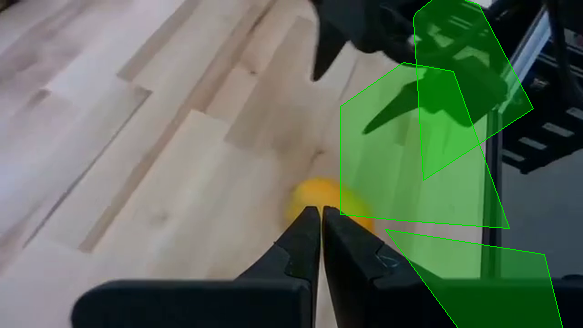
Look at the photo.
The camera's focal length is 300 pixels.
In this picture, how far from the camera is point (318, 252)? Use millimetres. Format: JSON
{"value_mm": 73}

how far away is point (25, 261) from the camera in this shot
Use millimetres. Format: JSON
{"value_mm": 214}

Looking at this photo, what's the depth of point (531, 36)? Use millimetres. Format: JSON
{"value_mm": 354}

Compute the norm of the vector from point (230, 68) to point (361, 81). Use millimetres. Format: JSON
{"value_mm": 154}

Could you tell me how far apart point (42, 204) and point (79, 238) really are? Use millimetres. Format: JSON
{"value_mm": 43}

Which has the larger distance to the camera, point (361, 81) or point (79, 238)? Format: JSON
{"value": "point (361, 81)"}

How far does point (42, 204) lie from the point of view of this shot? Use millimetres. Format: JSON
{"value_mm": 232}

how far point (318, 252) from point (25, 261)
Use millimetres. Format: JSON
{"value_mm": 251}

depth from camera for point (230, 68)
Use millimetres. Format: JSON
{"value_mm": 327}

